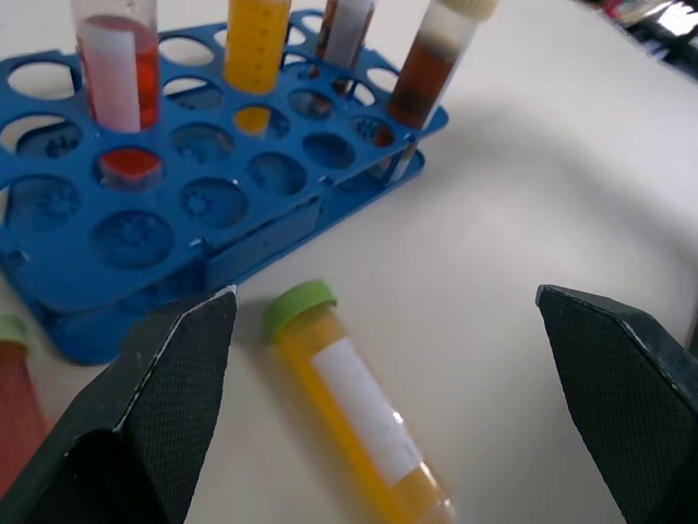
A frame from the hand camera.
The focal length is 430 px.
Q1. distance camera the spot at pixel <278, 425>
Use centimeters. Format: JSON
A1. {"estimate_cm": 17.5}

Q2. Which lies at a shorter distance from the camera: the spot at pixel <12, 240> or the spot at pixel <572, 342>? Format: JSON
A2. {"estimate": "spot at pixel <572, 342>"}

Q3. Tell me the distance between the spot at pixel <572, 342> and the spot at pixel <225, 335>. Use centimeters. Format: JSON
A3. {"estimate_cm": 7.2}

